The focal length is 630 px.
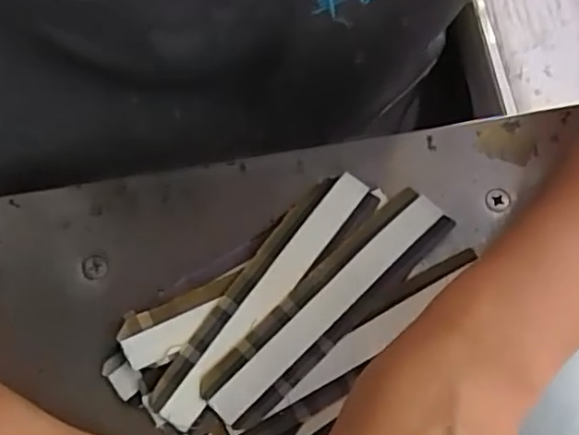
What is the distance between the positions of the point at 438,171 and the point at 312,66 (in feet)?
0.278

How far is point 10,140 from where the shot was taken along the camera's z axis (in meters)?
0.337

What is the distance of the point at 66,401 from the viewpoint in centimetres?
28.6

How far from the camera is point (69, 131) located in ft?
1.138

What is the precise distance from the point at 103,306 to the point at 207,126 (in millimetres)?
124

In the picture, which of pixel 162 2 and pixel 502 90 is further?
pixel 502 90

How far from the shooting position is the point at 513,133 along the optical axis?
12.59 inches

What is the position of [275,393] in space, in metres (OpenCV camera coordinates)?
(-0.006, 0.081, 0.276)

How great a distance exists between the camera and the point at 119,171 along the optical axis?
38.4 centimetres

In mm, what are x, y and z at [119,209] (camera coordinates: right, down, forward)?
(-83, -2, 317)

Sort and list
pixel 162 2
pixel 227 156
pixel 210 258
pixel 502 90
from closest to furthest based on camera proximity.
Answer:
pixel 162 2, pixel 210 258, pixel 227 156, pixel 502 90

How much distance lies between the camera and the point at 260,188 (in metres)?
0.316

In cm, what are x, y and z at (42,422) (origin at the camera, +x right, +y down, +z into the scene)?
(-9.5, 8.0, 23.9)

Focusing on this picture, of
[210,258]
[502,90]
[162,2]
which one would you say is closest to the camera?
[162,2]

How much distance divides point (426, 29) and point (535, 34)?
7.95 inches

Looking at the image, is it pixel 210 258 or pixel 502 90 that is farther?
pixel 502 90

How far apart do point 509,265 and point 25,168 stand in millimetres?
262

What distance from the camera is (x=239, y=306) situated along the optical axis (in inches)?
11.28

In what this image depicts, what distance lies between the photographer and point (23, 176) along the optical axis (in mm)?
361

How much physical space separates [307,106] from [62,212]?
14.4 cm

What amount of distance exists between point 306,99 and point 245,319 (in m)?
0.138

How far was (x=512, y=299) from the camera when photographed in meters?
0.220

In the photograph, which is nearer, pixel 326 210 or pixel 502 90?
pixel 326 210
